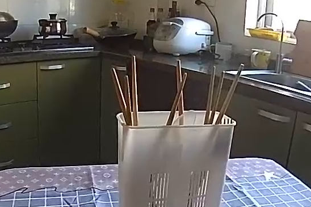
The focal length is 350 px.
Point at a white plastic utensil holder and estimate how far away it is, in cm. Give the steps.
Location: (176, 173)
Edge pixels: (118, 174), (225, 173)
Span in pixels = √((225 − 118)² + (174 − 173)²) = 107 px
True span ≈ 14.0 cm
Depth = focal length × true span / span in pixels = 350 × 14.0 / 107 = 45.8 cm
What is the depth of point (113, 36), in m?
2.09
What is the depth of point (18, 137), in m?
1.87
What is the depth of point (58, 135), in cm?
201.5
